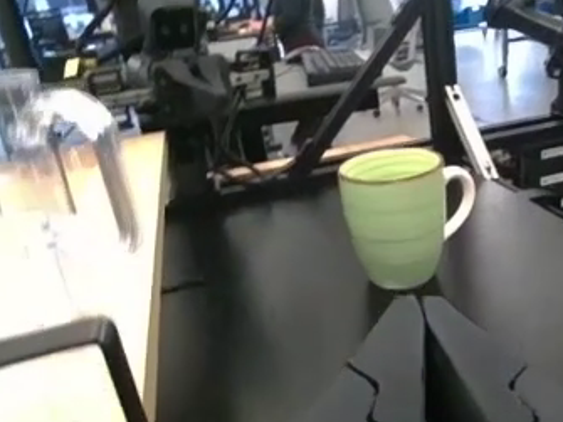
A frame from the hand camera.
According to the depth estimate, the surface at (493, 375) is 0.067 m from the camera.
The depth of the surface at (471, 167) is 0.725 m.
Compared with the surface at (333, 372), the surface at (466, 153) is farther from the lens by 0.368 m.
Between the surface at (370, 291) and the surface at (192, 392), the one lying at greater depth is the surface at (370, 291).
